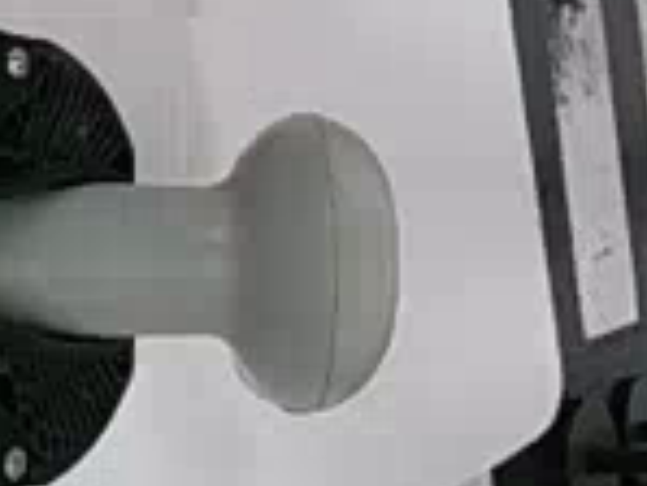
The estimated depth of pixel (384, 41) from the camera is 17.9 in.
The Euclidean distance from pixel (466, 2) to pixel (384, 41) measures 3.5 in.
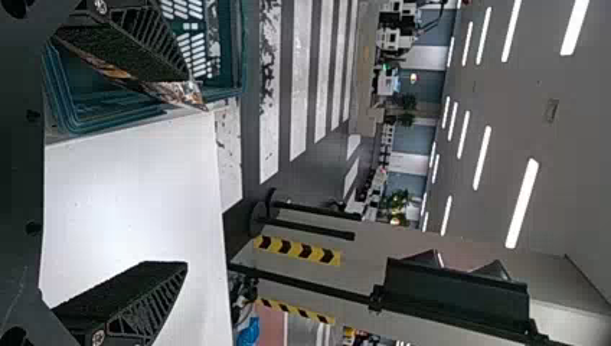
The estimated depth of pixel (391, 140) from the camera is 578.8 in.
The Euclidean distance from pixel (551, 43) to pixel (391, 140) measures 435.1 in.
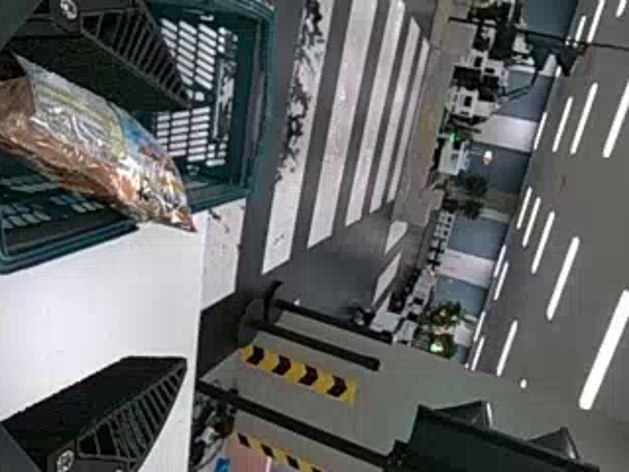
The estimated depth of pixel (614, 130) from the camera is 208.8 in.
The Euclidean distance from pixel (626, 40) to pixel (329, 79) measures 228.3 in.
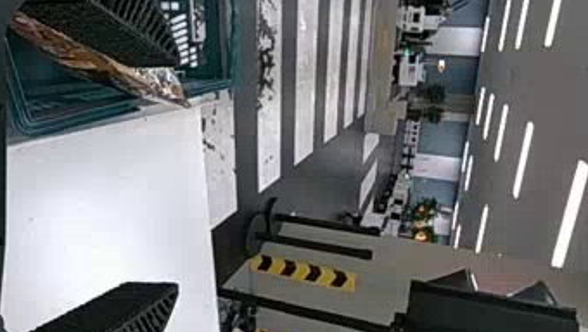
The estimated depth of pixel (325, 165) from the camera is 179.1 in.
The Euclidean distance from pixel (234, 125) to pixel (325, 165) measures 91.6 in.
